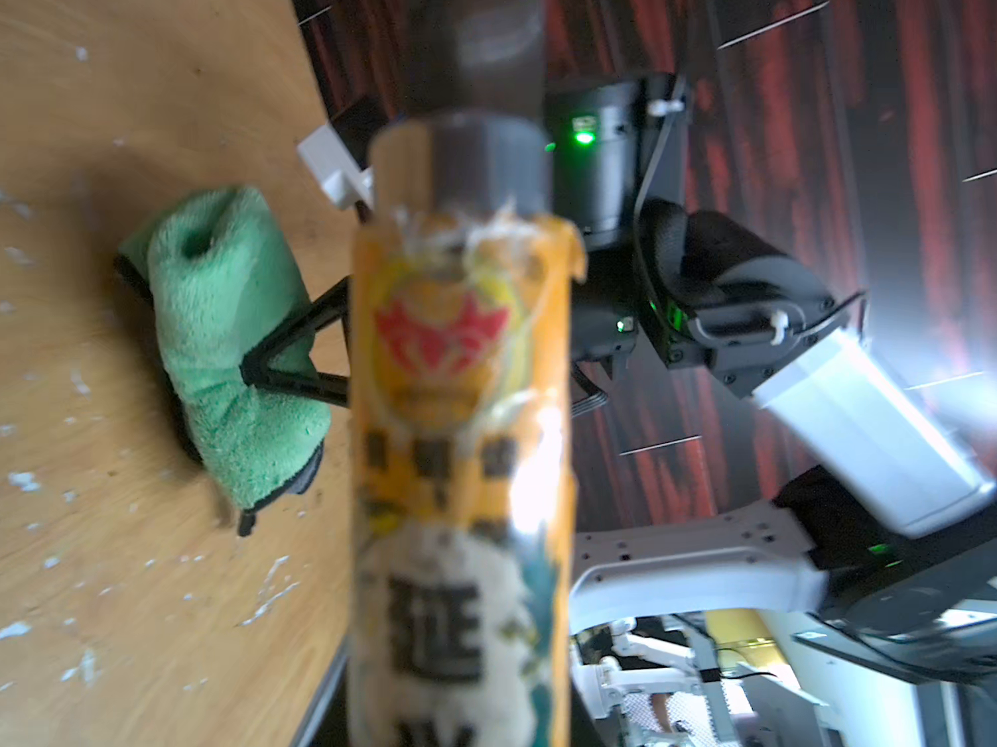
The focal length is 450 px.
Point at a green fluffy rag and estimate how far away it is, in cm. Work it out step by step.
Position in the image: (229, 327)
Edge pixels: (186, 199), (296, 494)
Span in the image = √((296 - 186)² + (494 - 199)²) = 315 px
True span ≈ 15.6 cm
Depth = focal length × true span / span in the image = 450 × 15.6 / 315 = 22.3 cm
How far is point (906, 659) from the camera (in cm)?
31.0
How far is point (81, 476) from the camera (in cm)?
19.5
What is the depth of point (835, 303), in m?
0.207
